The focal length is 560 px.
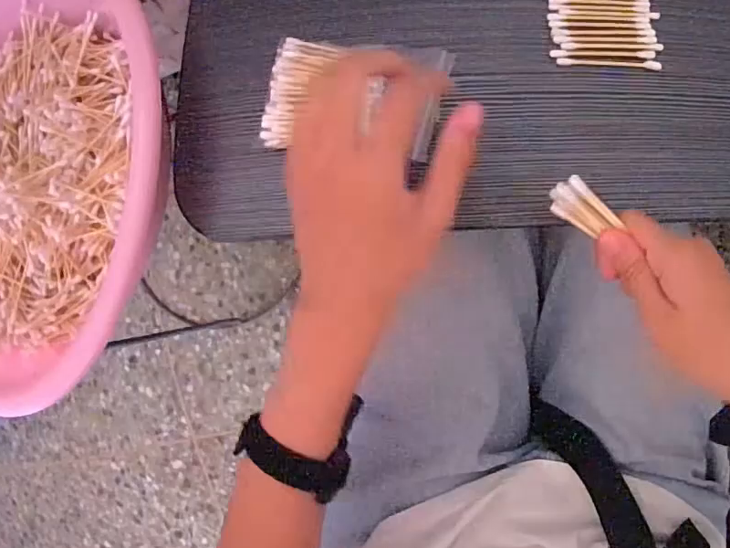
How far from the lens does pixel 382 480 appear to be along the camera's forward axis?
40.4cm

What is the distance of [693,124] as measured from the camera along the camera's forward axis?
0.983 feet

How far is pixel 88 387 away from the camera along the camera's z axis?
2.996 ft

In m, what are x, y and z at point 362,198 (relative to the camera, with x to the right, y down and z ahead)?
(-0.002, -0.033, 0.251)

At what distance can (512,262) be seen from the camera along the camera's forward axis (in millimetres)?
385

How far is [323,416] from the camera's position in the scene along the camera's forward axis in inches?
11.20

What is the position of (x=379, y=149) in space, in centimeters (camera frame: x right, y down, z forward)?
(0.5, -5.5, 24.7)

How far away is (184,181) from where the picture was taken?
0.372 meters

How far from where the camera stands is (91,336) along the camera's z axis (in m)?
0.324

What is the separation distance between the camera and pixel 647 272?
10.14 inches

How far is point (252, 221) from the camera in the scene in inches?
13.97

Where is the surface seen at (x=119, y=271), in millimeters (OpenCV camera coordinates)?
(-152, -1, 320)
